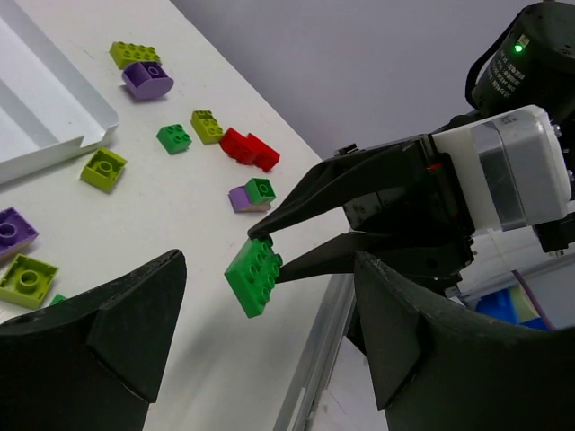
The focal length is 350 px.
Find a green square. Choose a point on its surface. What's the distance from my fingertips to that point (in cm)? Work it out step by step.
Where the fingertips would meet: at (268, 258), depth ≈ 14.9 cm
Green square: at (102, 171), depth ≈ 36.9 cm
Ahead = object depth − fingertip depth = 36.9 − 14.9 = 22.0 cm
Right of the fingertips ≈ -18.2 cm
Down from the fingertips ≈ -6.7 cm
Total distance = √(ahead² + right² + down²) = √(22.0² + (-18.2)² + (-6.7)²) = 29.3 cm
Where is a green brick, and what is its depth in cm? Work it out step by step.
Pixel: (27, 282)
Opposite edges: (18, 303), (34, 260)
Apparent size = √((34 − 18)² + (303 − 260)²) = 46 px
Physical size ≈ 3.5 cm
Distance from the camera = focal length × physical size ÷ apparent size = 350 × 3.5 ÷ 46 = 26.6 cm
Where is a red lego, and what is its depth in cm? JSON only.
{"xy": [268, 157], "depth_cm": 56.7}
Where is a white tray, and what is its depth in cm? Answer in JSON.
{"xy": [57, 118], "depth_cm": 38.5}
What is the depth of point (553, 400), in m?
0.044
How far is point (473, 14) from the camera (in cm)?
56.8
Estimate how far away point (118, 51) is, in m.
0.481
